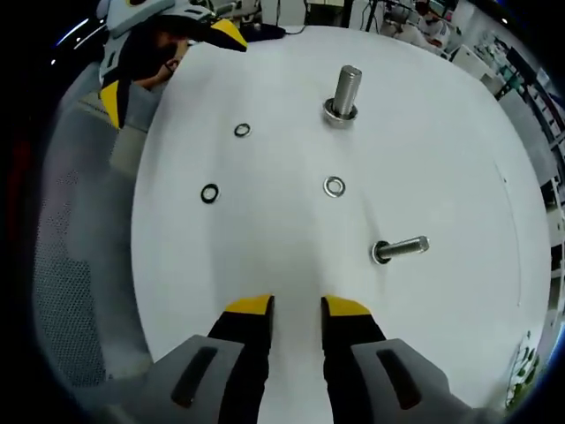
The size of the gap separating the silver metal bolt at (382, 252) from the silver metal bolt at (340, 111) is 10.9 centimeters.
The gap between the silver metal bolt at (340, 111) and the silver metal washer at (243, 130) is 7.3 centimeters.
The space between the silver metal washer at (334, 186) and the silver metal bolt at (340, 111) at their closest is 5.0 centimeters.
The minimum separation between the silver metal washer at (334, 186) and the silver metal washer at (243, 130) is 8.9 centimeters.
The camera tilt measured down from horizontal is 73 degrees.
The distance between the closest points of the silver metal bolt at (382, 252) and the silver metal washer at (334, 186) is 4.9 centimeters.
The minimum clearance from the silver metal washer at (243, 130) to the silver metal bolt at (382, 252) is 15.5 centimeters.
